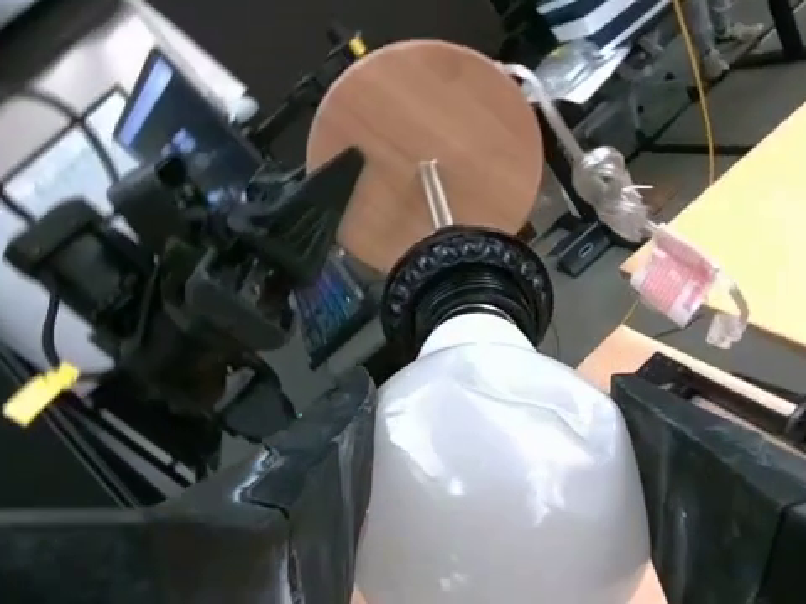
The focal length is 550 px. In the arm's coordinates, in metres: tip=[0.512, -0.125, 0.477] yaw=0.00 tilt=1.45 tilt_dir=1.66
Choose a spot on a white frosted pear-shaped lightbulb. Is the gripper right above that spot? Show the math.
White frosted pear-shaped lightbulb: pixel (496, 462)
Going straight down, the gripper lands at: (500, 398)
Gap right in the picture ≈ -0.001 m
Gap up in the picture ≈ -0.019 m
Picture right, in the arm's axes = (cos(yaw), sin(yaw)) = (cos(0.00), sin(0.00)) = (1.000, 0.000)
Picture up, in the arm's axes = (-sin(yaw), cos(yaw)) = (0.000, 1.000)
Move = gap right * picture right + gap up * picture up = -0.001 * (1.000, 0.000) + (-0.019) * (0.000, 1.000) = (-0.001, -0.019) m
Goal = tip + move = (0.512, -0.125) + (-0.001, -0.019) = (0.511, -0.144) m
Length of the move = sqrt((-0.001)^2 + (-0.019)^2) = 0.019 m
Lined up (within 0.02 m)? 0.019 < 0.02, so yes
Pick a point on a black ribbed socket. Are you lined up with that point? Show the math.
Black ribbed socket: pixel (464, 286)
Going straight down, the gripper lands at: (500, 398)
Gap right in the picture ≈ -0.004 m
Gap up in the picture ≈ 0.044 m
Picture right, in the arm's axes = (cos(yaw), sin(yaw)) = (cos(0.00), sin(0.00)) = (1.000, 0.000)
Picture up, in the arm's axes = (-sin(yaw), cos(yaw)) = (0.000, 1.000)
Move = gap right * picture right + gap up * picture up = -0.004 * (1.000, 0.000) + 0.044 * (0.000, 1.000) = (-0.004, 0.044) m
Goal = tip + move = (0.512, -0.125) + (-0.004, 0.044) = (0.508, -0.081) m
Length of the move = sqrt((-0.004)^2 + 0.044^2) = 0.044 m
Lined up (within 0.02 m)? 0.044 >= 0.02, so no
